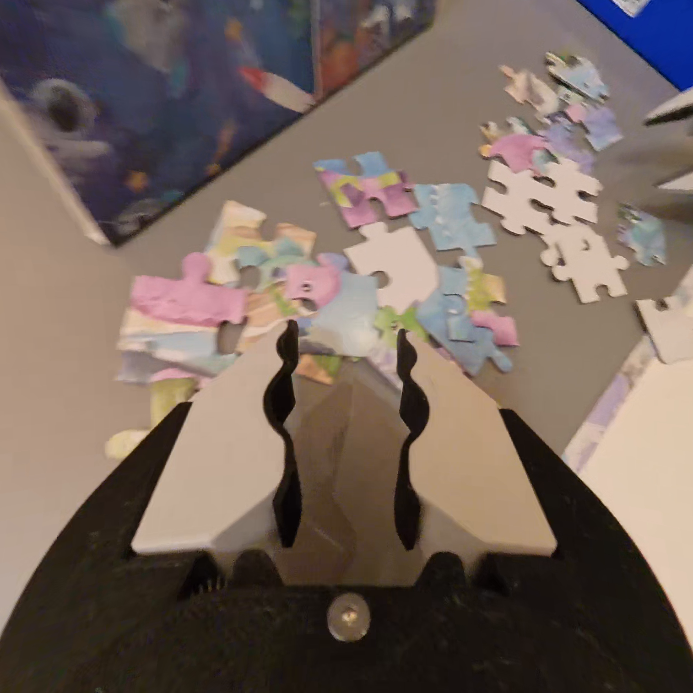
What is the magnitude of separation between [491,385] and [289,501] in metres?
0.156

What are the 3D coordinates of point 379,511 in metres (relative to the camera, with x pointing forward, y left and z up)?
(0.156, -0.015, -0.072)

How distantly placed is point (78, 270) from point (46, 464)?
3.08 inches

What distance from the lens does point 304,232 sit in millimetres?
196

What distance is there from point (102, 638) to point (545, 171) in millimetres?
330

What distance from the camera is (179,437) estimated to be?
0.084 metres

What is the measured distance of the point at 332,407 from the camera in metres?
0.167

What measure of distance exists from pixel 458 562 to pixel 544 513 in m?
0.020

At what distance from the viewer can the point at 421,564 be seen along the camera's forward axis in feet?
0.501

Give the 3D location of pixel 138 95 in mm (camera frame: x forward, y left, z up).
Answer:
(143, 76, 92)

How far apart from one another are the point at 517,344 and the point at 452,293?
4.9cm

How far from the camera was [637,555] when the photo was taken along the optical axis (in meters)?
0.058

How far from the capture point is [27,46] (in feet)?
0.368

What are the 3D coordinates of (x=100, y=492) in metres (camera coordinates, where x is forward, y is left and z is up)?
(0.071, 0.047, -0.028)

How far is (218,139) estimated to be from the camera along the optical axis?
18.2 cm

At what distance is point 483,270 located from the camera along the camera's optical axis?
0.224 metres

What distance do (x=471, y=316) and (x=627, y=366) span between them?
0.115 metres

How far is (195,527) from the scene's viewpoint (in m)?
0.064
